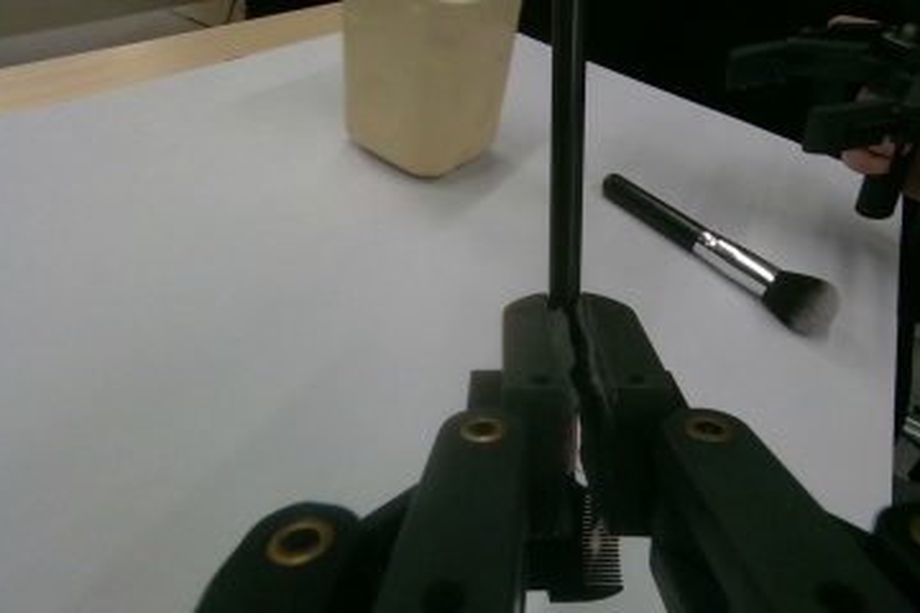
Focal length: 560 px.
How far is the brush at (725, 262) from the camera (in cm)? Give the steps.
Actual size ≈ 14.8 cm
Opposite edges: (616, 206), (834, 319)
Size in the image = √((834 - 616)² + (319 - 206)²) = 246 px
Distance = focal length × actual size / size in the image = 560 × 14.8 / 246 = 33.7 cm
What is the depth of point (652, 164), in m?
0.429
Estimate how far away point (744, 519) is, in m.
0.055
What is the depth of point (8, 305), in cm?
22.4
